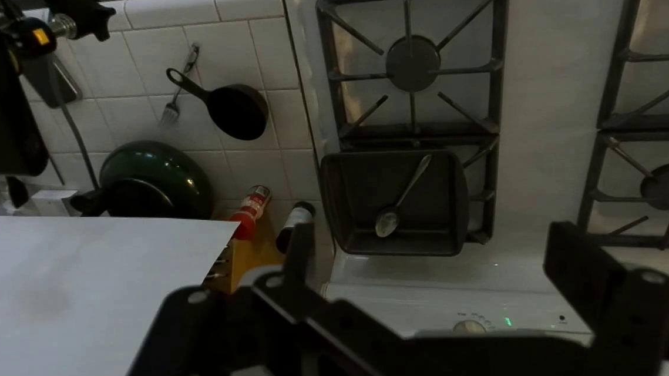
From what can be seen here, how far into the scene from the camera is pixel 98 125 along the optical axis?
0.836 metres

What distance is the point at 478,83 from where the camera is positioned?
0.650m

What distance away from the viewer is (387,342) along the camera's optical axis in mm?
86

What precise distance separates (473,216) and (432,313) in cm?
19.6

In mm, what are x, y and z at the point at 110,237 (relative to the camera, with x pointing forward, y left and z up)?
(660, 334, -74)

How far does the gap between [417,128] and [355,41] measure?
17.2 centimetres

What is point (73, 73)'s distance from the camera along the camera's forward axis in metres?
0.783

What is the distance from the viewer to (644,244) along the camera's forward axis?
75.5cm

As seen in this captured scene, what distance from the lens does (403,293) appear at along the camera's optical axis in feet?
2.585

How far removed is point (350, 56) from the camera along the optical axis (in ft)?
2.195

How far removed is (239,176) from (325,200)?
183mm

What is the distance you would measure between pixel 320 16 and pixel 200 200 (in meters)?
0.398

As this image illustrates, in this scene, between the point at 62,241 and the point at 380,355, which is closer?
the point at 380,355

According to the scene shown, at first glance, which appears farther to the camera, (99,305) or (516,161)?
(516,161)

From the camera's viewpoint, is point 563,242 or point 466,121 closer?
point 563,242

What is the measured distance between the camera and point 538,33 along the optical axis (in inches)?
23.11

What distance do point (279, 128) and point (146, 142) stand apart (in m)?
0.259

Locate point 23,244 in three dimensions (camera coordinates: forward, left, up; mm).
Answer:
(679, 474, -86)

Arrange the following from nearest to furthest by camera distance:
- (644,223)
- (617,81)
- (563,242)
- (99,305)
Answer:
1. (563,242)
2. (99,305)
3. (617,81)
4. (644,223)

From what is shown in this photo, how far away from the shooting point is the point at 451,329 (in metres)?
0.717

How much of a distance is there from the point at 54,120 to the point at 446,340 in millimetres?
957

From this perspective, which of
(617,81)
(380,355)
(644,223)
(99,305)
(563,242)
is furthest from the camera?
(644,223)

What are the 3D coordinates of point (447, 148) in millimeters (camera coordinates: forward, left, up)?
(674, -179, 62)
